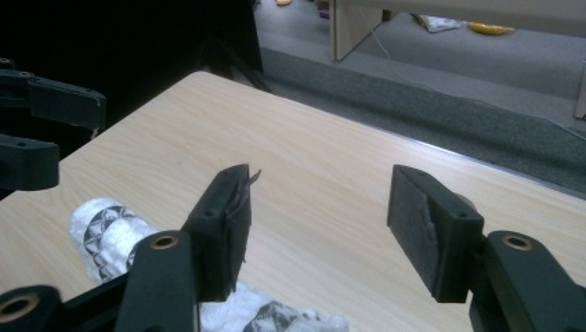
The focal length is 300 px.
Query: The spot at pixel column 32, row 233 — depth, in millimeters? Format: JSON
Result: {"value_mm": 396}
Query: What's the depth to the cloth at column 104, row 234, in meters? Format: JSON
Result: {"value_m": 0.147}
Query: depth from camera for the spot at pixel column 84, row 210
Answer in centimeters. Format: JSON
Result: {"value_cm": 15.6}
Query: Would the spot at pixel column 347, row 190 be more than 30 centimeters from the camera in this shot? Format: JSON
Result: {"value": true}
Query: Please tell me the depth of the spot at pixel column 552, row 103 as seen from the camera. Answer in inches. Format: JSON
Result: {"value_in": 50.9}
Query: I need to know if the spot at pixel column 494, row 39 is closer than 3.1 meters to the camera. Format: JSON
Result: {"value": true}
